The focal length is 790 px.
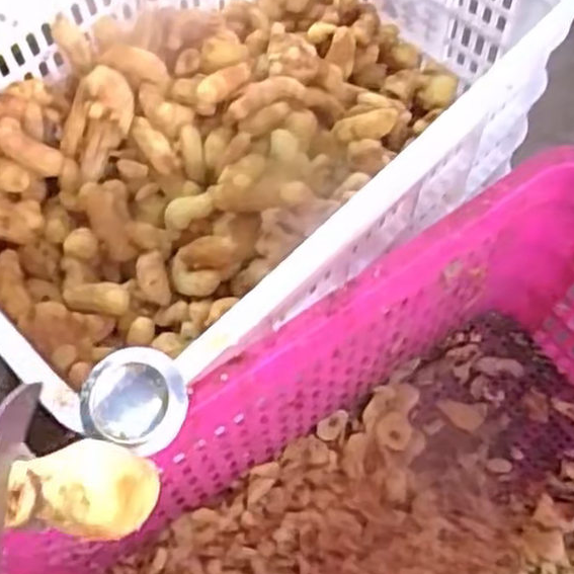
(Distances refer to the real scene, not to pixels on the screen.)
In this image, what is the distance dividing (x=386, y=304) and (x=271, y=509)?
236 mm

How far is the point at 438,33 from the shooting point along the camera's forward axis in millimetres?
780

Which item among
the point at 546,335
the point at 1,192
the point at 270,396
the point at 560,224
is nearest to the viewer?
the point at 270,396

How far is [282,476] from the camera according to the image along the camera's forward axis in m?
0.709

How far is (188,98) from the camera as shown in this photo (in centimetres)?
70.1

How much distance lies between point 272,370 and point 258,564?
0.735ft

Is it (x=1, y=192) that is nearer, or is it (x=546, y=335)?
(x=1, y=192)

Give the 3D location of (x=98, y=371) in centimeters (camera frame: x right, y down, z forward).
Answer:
(-11.2, 4.9, 48.2)

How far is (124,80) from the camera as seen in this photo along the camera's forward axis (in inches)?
27.31

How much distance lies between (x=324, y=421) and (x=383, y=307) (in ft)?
0.659

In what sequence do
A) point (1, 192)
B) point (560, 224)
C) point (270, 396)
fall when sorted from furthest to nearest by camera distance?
1. point (1, 192)
2. point (560, 224)
3. point (270, 396)

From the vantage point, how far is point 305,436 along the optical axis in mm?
723

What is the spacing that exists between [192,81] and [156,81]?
0.109 feet

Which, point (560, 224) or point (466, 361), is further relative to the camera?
point (466, 361)

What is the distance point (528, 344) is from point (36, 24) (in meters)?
0.537

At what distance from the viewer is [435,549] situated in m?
0.681

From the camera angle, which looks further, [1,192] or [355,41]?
[355,41]

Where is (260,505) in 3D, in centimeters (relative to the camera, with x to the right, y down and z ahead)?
(-2.2, 18.2, 69.4)

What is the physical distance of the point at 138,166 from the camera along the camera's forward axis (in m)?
0.708

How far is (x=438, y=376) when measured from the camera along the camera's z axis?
75.6 centimetres

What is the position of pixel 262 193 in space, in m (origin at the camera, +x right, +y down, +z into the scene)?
(-0.020, -0.076, 0.645)

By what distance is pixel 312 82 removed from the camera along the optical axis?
27.78 inches

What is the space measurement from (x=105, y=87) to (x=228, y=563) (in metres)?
0.409
